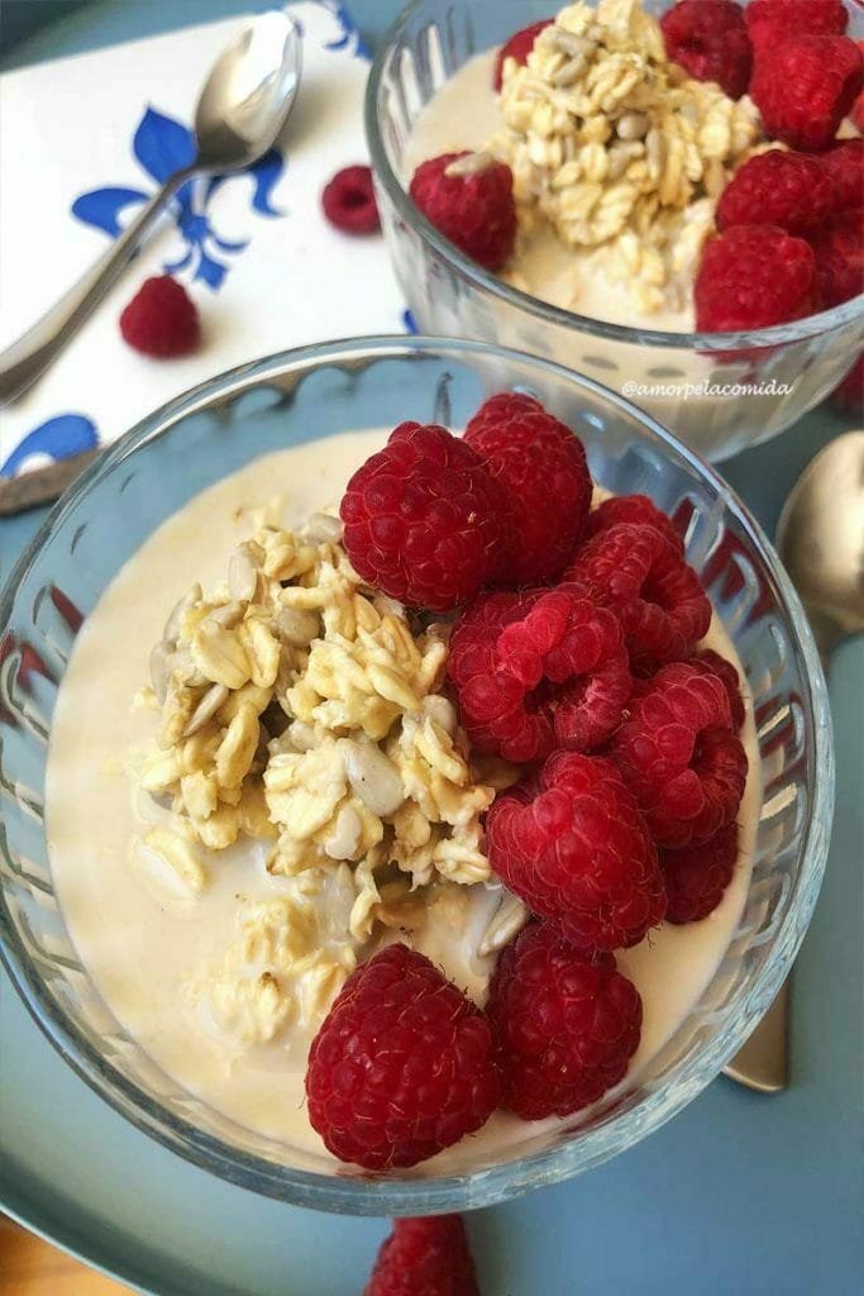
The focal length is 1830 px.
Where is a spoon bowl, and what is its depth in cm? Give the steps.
Location: (249, 94)
Edge pixels: (214, 170), (285, 14)
Span in pixels = sqrt((285 - 214)**2 + (170 - 14)**2) = 171 px
Real span ~ 3.1 cm
Distance from the camera = focal length * real span / span in pixels = 1830 * 3.1 / 171 = 33.2 cm
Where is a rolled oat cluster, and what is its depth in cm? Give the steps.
Location: (306, 767)
Edge pixels: (294, 534), (321, 1013)
Span in pixels = sqrt((321 - 294)**2 + (1013 - 534)**2) = 480 px
Real span ~ 5.7 cm
Distance from the camera = focal length * real span / span in pixels = 1830 * 5.7 / 480 = 21.7 cm
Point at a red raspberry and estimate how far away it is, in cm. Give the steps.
Location: (399, 1065)
Edge pixels: (378, 1168), (423, 956)
Span in pixels = sqrt((423 - 378)**2 + (1168 - 956)**2) = 217 px
Real span ~ 2.4 cm
Distance from the camera = focal length * real span / span in pixels = 1830 * 2.4 / 217 = 20.2 cm
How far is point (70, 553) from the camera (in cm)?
24.9
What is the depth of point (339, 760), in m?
0.213
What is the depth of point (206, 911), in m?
0.226
